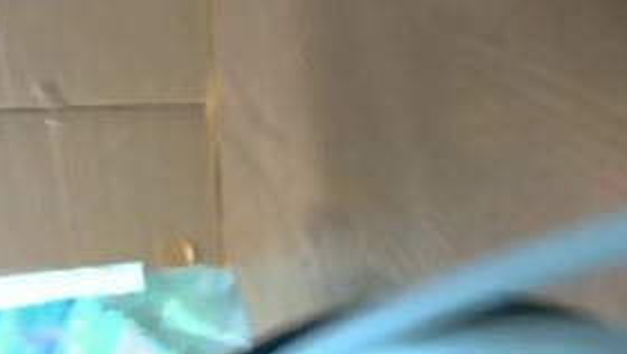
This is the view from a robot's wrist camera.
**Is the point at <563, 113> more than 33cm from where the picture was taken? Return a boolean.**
False

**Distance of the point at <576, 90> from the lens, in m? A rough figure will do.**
About 0.16m.

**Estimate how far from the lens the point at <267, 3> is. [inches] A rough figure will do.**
About 22in.

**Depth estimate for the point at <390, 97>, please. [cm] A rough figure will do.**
About 29cm.

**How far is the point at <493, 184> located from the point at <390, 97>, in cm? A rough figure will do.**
About 9cm.

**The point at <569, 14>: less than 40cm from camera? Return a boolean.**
True

